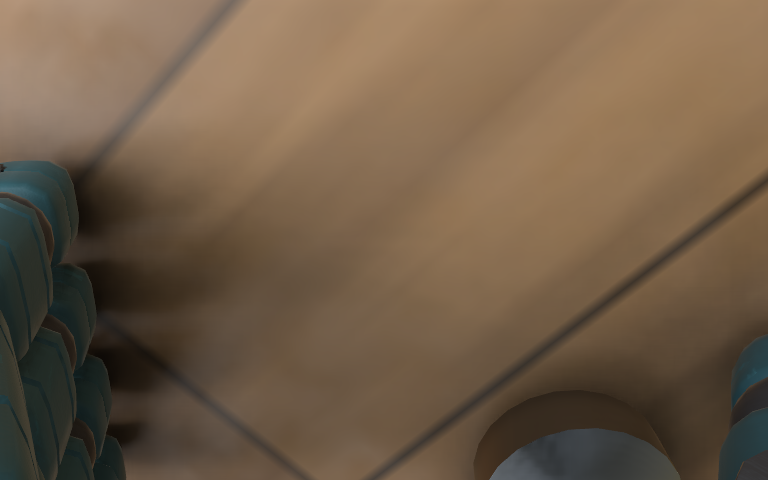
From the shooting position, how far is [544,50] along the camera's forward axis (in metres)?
0.153

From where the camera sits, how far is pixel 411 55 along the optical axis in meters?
0.155

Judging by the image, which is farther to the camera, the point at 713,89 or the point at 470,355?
the point at 470,355

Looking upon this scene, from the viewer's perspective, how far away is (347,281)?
0.585 feet

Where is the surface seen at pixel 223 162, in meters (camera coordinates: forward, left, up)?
(0.166, 0.043, 0.021)

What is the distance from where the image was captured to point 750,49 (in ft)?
0.497

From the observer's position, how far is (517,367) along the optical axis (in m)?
0.187

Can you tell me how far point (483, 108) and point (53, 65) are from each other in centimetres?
11.1

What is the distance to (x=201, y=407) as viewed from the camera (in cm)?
19.6

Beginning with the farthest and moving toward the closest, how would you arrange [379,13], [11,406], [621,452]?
[621,452], [379,13], [11,406]

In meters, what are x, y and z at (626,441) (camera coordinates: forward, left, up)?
(0.173, -0.068, -0.056)

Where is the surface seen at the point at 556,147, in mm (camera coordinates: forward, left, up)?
(162, -45, 24)

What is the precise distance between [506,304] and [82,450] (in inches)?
4.53

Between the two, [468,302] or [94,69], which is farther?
[468,302]

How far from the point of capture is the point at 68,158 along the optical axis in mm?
167

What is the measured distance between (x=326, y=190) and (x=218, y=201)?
0.030m

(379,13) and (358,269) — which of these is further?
(358,269)

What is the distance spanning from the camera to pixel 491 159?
0.537 feet

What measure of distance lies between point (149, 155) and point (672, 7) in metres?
0.138

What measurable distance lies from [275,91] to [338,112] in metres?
0.017

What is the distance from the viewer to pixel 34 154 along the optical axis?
167 mm

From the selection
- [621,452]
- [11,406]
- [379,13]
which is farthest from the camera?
[621,452]

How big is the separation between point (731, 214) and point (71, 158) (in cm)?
17.9
